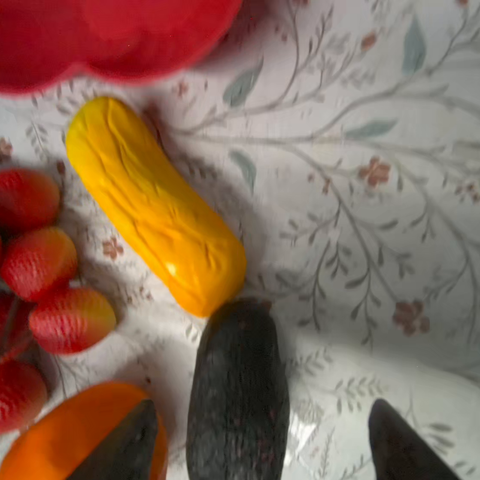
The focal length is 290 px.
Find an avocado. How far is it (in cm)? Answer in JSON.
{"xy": [236, 356], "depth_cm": 12.6}
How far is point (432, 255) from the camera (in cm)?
15.3
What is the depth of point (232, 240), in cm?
14.4
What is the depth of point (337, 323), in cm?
16.1
